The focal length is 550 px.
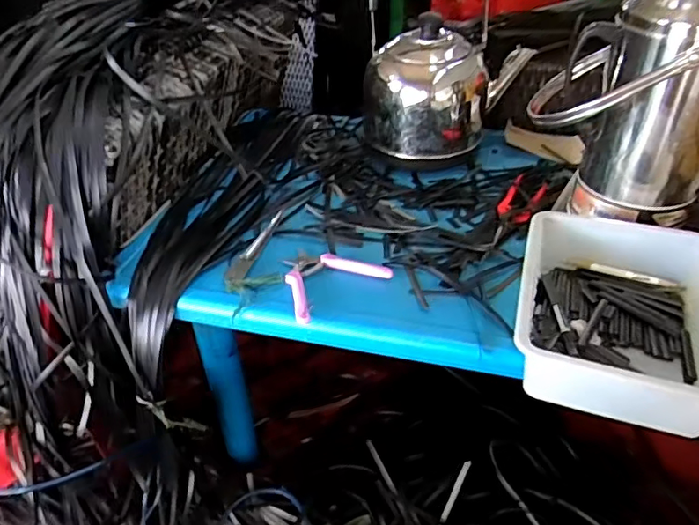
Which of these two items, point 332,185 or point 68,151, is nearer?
point 68,151

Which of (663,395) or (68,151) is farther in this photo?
(68,151)

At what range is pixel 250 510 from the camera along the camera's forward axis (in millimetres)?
907

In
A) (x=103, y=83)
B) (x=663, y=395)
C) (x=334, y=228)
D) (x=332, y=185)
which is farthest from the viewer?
(x=332, y=185)

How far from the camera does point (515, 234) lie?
79.1cm

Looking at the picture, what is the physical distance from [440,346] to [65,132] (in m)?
0.51

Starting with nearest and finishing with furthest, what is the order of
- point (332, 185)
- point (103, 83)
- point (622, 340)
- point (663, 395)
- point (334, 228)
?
point (663, 395) → point (622, 340) → point (103, 83) → point (334, 228) → point (332, 185)

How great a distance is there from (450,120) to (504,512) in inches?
25.22

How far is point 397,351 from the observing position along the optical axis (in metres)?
0.65

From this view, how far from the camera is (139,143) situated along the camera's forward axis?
27.86 inches

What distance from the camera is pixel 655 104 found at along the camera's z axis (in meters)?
0.69

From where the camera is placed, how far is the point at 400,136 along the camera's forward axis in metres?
0.95

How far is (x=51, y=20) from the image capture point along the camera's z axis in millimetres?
759

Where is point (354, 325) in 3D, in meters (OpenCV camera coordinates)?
(0.005, 0.076, 0.662)

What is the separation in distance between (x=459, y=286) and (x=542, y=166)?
1.248 feet

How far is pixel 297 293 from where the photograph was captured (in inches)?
26.77

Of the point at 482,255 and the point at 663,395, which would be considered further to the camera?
the point at 482,255

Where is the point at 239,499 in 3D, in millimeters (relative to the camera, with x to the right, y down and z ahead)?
(-188, 401, 922)

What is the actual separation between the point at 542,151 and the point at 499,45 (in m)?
0.20

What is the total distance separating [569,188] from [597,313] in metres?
0.25

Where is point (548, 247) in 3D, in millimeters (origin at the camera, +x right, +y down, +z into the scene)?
(254, -19, 719)

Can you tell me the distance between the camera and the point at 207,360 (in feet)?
2.77
